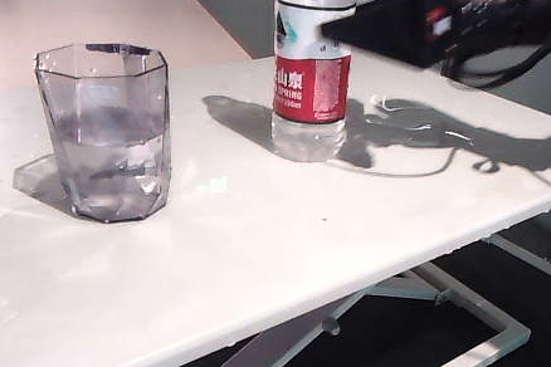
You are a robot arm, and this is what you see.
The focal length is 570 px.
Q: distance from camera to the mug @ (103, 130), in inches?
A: Roughly 14.2 inches
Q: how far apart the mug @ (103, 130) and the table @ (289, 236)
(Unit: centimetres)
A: Roughly 13.9 centimetres
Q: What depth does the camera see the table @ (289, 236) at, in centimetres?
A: Roughly 40.3 centimetres
